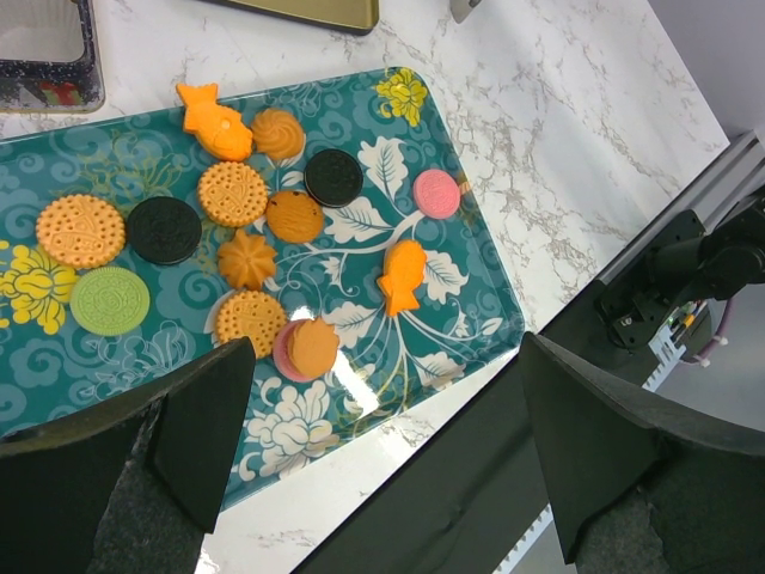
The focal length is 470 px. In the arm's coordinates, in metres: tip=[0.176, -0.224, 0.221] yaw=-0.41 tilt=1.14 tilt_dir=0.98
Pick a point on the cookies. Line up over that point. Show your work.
Cookies: at (232, 194)
Where the gripper would land: (283, 373)
Error right in the image ≈ -0.042 m
Error up in the image ≈ 0.125 m
Image right, in the arm's axes = (cos(yaw), sin(yaw)) = (cos(-0.41), sin(-0.41)) = (0.917, -0.399)
Image up, in the arm's axes = (-sin(yaw), cos(yaw)) = (0.399, 0.917)
Move = error right × image right + error up × image up = -0.042 × (0.917, -0.399) + 0.125 × (0.399, 0.917) = (0.011, 0.131) m
Target = tip + move = (0.176, -0.224) + (0.011, 0.131) = (0.187, -0.093) m
Length of the move = √(0.011² + 0.131²) = 0.131 m
Lined up already (within 0.02 m)? 0.131 ≥ 0.02, so no
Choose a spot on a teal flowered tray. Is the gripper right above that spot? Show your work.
Teal flowered tray: at (359, 109)
Where the gripper would land: (283, 373)
Error right in the image ≈ 0.054 m
Error up in the image ≈ 0.222 m
Image right, in the arm's axes = (cos(yaw), sin(yaw)) = (cos(-0.41), sin(-0.41)) = (0.917, -0.399)
Image up, in the arm's axes = (-sin(yaw), cos(yaw)) = (0.399, 0.917)
Move = error right × image right + error up × image up = 0.054 × (0.917, -0.399) + 0.222 × (0.399, 0.917) = (0.138, 0.182) m
Target = tip + move = (0.176, -0.224) + (0.138, 0.182) = (0.314, -0.042) m
Length of the move = √(0.138² + 0.182²) = 0.228 m
Lined up (within 0.02 m)? 0.228 ≥ 0.02, so no
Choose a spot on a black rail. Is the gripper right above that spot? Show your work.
Black rail: at (502, 478)
Where the gripper would land: (283, 373)
Error right in the image ≈ 0.190 m
Error up in the image ≈ -0.083 m
Image right, in the arm's axes = (cos(yaw), sin(yaw)) = (cos(-0.41), sin(-0.41)) = (0.917, -0.399)
Image up, in the arm's axes = (-sin(yaw), cos(yaw)) = (0.399, 0.917)
Move = error right × image right + error up × image up = 0.190 × (0.917, -0.399) + (-0.083) × (0.399, 0.917) = (0.141, -0.152) m
Target = tip + move = (0.176, -0.224) + (0.141, -0.152) = (0.317, -0.376) m
Length of the move = √(0.141² + (-0.152)²) = 0.207 m
Lined up (within 0.02 m)? 0.207 ≥ 0.02, so no
